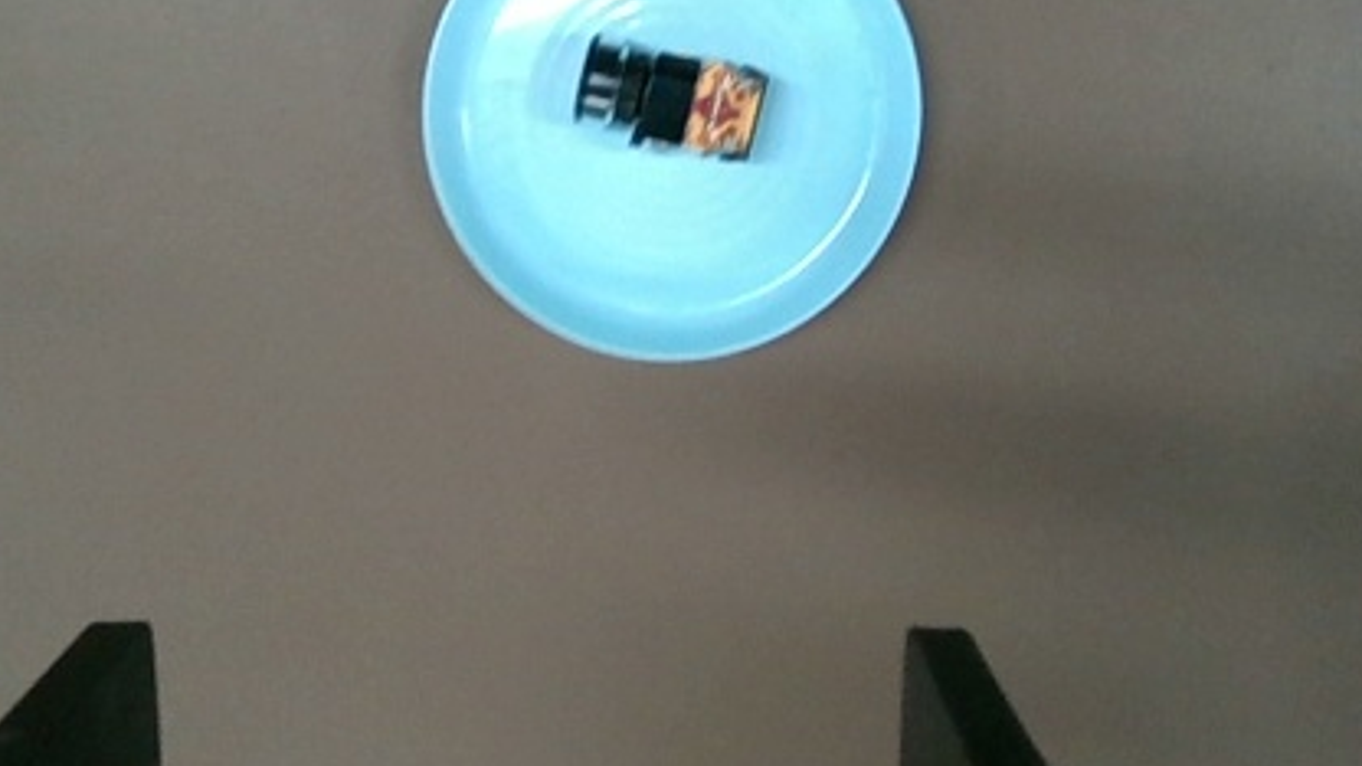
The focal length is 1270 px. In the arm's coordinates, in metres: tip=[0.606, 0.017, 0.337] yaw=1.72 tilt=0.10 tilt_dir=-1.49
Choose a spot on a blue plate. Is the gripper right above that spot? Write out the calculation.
Blue plate: at (653, 253)
Spot straight below the gripper: (672, 308)
Error right in the picture ≈ -0.007 m
Error up in the picture ≈ 0.021 m
Picture right, in the arm's axes = (cos(yaw), sin(yaw)) = (cos(1.72), sin(1.72)) = (-0.149, 0.989)
Picture up, in the arm's axes = (-sin(yaw), cos(yaw)) = (-0.989, -0.149)
Move = error right × picture right + error up × picture up = -0.007 × (-0.149, 0.989) + 0.021 × (-0.989, -0.149) = (-0.020, -0.010) m
Goal = tip + move = (0.606, 0.017) + (-0.020, -0.010) = (0.586, 0.007) m
Distance to move = √((-0.020)² + (-0.010)²) = 0.022 m
Lined up (within 0.02 m)? 0.022 ≥ 0.02, so no
